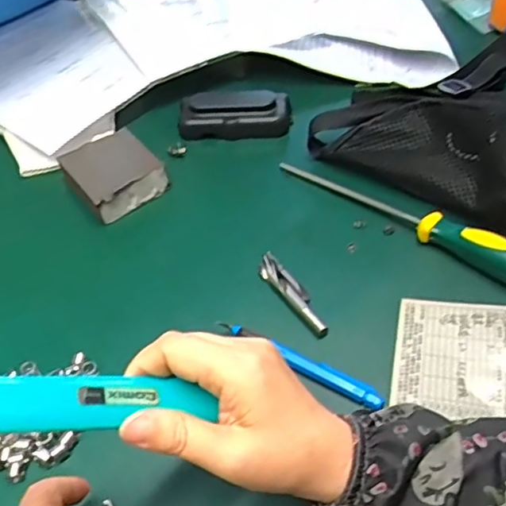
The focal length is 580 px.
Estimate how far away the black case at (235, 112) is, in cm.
54.3
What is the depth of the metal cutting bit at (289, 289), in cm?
42.7
